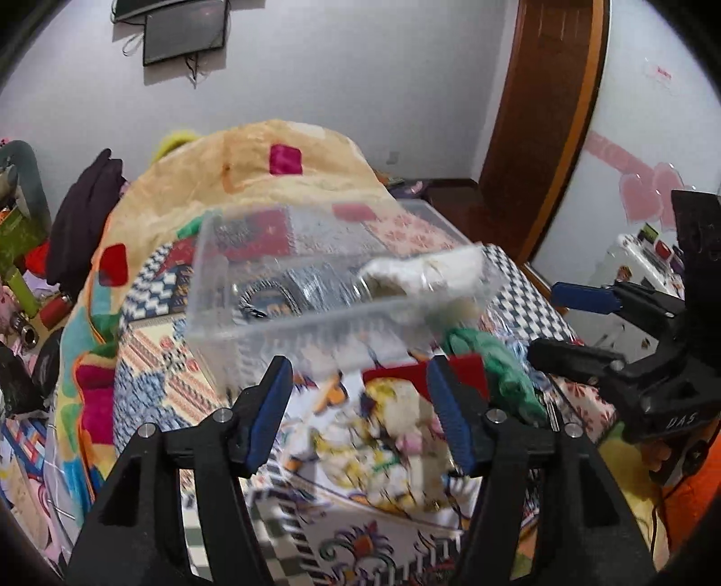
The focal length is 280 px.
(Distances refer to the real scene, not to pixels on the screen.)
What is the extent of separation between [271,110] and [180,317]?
1.342 meters

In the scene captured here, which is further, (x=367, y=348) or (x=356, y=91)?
(x=356, y=91)

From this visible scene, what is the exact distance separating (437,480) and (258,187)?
0.580 meters

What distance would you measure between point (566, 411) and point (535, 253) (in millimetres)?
1241

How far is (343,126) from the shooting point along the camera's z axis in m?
1.385

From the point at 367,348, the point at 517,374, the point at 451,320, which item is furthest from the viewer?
the point at 451,320

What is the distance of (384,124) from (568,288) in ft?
5.454

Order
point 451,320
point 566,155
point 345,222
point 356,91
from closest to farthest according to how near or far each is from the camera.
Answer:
point 451,320, point 345,222, point 566,155, point 356,91

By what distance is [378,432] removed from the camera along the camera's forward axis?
0.498ft

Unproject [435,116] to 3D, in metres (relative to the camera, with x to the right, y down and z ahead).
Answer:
(0.506, -1.186, 1.570)

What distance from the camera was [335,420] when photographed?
169mm

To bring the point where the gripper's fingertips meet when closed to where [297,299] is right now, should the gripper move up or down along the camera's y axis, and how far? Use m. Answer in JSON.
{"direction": "up", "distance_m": 0.027}

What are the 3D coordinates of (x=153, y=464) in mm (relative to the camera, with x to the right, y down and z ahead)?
(-54, 45, 46)

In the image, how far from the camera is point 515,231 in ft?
5.825

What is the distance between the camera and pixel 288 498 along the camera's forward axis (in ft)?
0.450

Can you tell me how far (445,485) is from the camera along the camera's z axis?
0.155 m

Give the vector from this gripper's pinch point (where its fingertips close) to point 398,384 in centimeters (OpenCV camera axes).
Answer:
(2.2, 2.0, 2.4)

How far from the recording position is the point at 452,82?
1403 mm

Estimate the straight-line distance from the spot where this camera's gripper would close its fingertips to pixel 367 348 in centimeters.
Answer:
8.0

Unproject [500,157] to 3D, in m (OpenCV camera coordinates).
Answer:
(1.090, -1.046, 1.789)

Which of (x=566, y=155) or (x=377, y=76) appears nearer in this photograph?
(x=566, y=155)

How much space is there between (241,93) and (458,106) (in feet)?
4.732

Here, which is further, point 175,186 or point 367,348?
point 175,186

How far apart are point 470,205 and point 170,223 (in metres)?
1.978

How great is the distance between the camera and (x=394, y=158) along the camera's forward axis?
169.9 cm

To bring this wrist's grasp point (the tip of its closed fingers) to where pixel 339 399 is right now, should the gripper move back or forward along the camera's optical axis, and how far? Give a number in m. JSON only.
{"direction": "forward", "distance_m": 0.070}

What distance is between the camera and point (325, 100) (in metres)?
1.226
